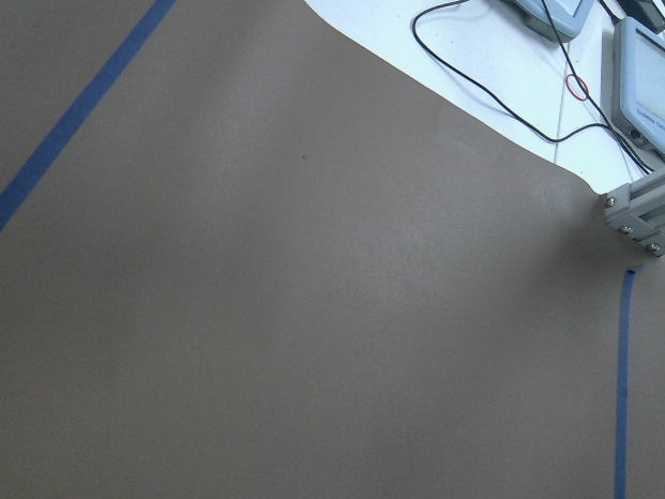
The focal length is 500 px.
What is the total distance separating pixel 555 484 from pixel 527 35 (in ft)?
1.905

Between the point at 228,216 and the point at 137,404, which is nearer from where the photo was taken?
the point at 137,404

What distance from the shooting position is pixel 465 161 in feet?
1.235

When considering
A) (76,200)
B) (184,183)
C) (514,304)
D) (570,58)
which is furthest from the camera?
(570,58)

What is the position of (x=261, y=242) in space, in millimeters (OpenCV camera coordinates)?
(-40, -4, 285)

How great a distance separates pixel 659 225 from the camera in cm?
39.6

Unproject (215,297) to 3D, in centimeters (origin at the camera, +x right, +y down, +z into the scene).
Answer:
(-6.2, 2.5, 26.3)

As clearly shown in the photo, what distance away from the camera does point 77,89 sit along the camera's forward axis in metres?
0.272

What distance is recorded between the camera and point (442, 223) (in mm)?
345

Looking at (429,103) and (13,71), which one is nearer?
(13,71)

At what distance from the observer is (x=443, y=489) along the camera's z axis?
27.5 cm

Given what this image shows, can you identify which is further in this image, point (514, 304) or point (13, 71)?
point (514, 304)

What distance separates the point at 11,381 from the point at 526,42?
68.8cm

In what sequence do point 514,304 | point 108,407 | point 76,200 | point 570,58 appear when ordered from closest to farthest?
point 108,407 → point 76,200 → point 514,304 → point 570,58

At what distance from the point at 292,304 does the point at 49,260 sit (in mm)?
123

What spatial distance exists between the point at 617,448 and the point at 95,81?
403mm

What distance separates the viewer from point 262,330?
26.6cm

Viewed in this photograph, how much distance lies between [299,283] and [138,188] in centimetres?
10.1

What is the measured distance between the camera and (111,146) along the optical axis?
26.9 cm

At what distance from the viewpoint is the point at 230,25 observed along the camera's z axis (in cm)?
33.2

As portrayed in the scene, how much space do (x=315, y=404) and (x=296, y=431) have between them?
0.017 m

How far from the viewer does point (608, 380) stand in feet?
1.167

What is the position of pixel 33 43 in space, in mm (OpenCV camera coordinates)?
(-163, -112, 271)
